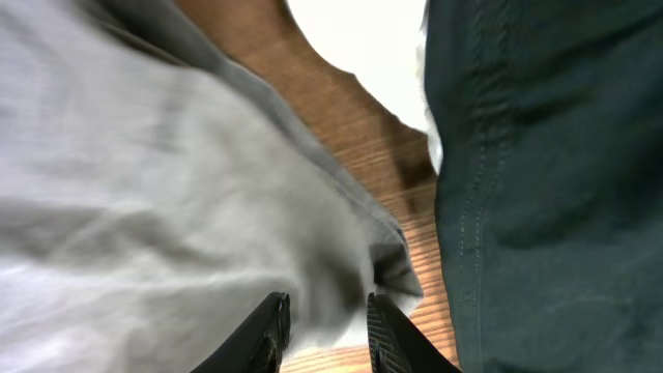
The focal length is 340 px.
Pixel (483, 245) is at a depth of 14 cm.
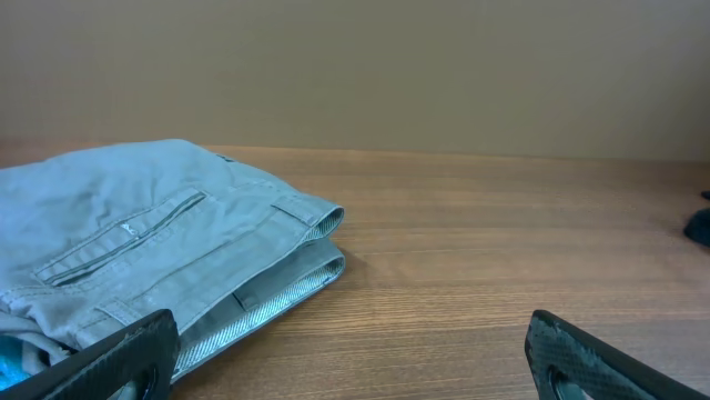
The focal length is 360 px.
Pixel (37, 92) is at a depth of 52 cm.
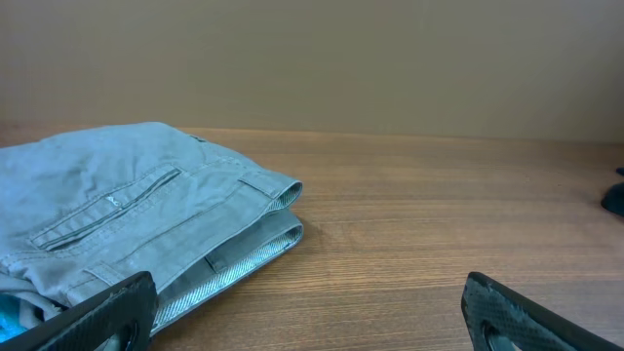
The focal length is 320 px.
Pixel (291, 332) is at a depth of 27 cm.
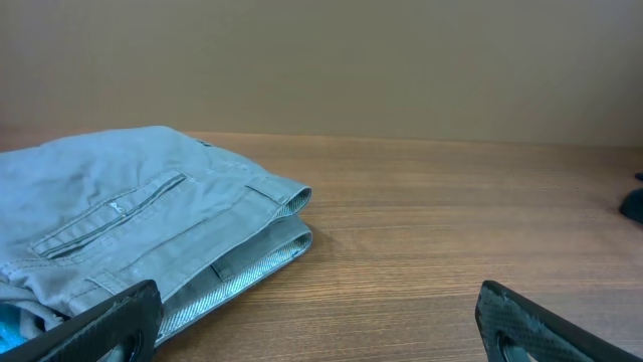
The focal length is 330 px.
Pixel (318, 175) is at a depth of 51 cm.
